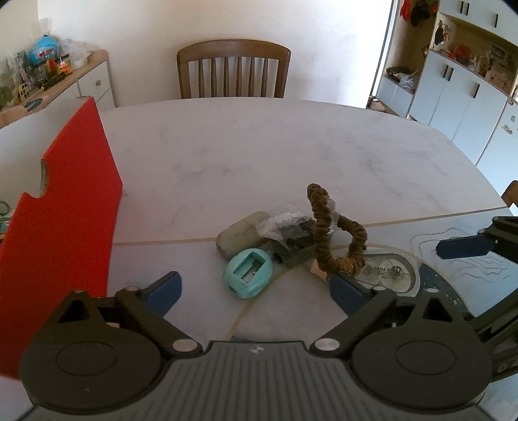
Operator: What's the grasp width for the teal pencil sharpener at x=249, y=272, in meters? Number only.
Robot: 0.037
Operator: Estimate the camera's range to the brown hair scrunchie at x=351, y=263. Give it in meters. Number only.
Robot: 0.155
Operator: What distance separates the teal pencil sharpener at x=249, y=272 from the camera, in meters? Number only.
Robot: 0.167
